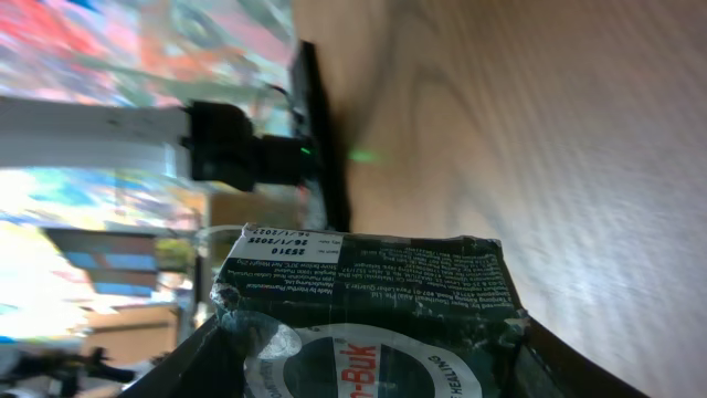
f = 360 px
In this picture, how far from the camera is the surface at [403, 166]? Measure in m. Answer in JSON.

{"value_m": 0.323}

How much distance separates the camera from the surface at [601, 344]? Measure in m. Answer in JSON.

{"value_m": 0.171}

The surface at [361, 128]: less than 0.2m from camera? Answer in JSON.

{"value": false}

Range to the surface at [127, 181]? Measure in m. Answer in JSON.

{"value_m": 1.358}

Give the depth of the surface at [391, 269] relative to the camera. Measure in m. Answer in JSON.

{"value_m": 0.075}

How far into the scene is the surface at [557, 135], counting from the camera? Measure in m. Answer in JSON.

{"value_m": 0.196}

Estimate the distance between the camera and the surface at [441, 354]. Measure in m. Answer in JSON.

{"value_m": 0.070}

